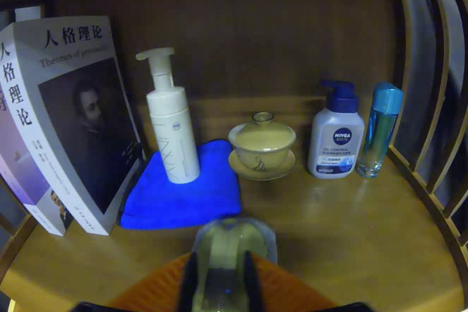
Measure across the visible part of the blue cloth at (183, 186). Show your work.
Physical size ~ 12.5 cm
Opposite edges: (128, 196), (235, 177)
Size in pixels = sqrt((235 - 128)**2 + (196 - 177)**2) = 109 px
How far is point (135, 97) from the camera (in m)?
0.31
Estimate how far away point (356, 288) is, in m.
0.15
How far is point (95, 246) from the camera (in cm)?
21.3
